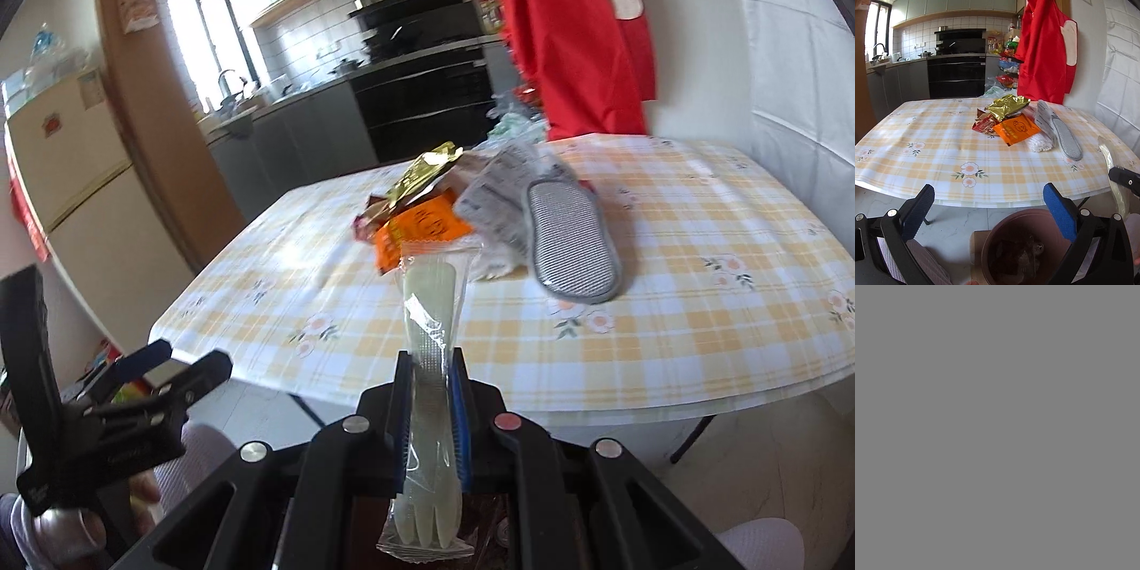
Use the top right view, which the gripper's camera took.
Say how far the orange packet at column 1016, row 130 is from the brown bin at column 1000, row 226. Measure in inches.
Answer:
9.6 in.
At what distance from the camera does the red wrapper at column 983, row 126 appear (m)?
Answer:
0.366 m.
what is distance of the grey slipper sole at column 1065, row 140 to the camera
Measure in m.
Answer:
0.356 m.
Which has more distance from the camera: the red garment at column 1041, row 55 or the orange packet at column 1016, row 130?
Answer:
The red garment.
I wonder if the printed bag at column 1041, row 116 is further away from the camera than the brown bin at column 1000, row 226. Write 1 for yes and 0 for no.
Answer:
1
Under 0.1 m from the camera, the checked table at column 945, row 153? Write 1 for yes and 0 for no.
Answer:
0
